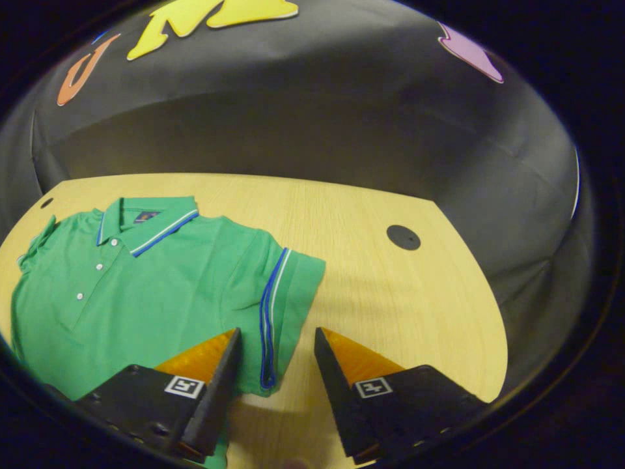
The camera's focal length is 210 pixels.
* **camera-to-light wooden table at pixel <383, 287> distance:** 20 centimeters
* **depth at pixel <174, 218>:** 22 centimeters
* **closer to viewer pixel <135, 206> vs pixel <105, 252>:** pixel <105, 252>
